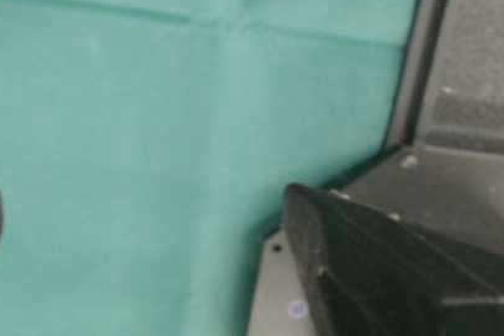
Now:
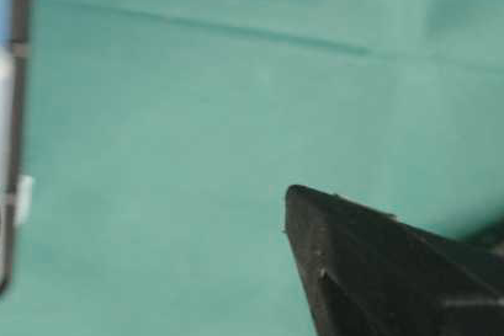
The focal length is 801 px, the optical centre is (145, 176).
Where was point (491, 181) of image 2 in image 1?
[316, 145]
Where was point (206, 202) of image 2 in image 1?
[48, 172]
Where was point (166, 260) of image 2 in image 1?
[14, 231]
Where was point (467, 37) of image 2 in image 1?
[282, 5]
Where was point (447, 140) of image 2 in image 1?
[272, 106]
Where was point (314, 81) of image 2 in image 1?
[142, 51]
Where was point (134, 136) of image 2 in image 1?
out of view
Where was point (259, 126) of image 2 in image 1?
[93, 95]
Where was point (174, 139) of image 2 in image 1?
[12, 110]
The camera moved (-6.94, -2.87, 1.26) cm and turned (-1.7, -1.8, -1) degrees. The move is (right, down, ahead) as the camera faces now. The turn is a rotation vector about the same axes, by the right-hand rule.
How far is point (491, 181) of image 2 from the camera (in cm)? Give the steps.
In image 1: (316, 145)
Lens distortion: small
Without the rotation = (316, 145) rotated by (1.7, 1.8, 1) degrees = (344, 124)
Shift in x = 344 - 491 = -147 px
Pixels from centre = 344 - 145 = 199 px
Depth = (focal length · move right - pixels from centre · move ahead) / shift = (801 · (-6.94) - 199 · 1.26) / (-147) = (-5558.94 - 250.74) / (-147) = -5809.68 / (-147) = 39.5 cm
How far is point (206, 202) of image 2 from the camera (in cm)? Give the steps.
In image 1: (48, 172)
Lens distortion: small
Without the rotation = (48, 172) rotated by (1.7, 1.8, 1) degrees = (74, 147)
Shift in x = 74 - 206 = -132 px
Pixels from centre = 74 - 145 = -71 px
Depth = (focal length · move right - pixels from centre · move ahead) / shift = (801 · (-6.94) - (-71) · 1.26) / (-132) = (-5558.94 - (-89.46)) / (-132) = -5469.48 / (-132) = 41.4 cm
